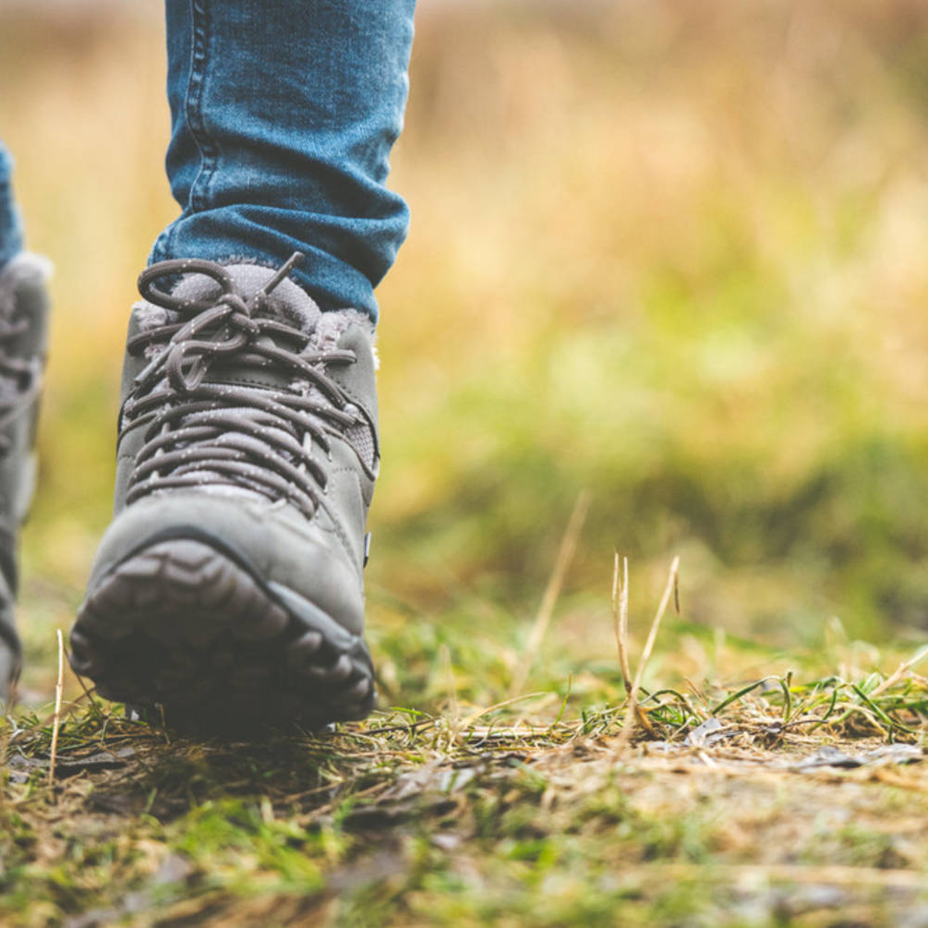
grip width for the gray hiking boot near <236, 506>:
3.6 inches
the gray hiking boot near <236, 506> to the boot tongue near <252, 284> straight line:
4.1 inches
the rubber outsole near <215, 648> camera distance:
17.2 inches
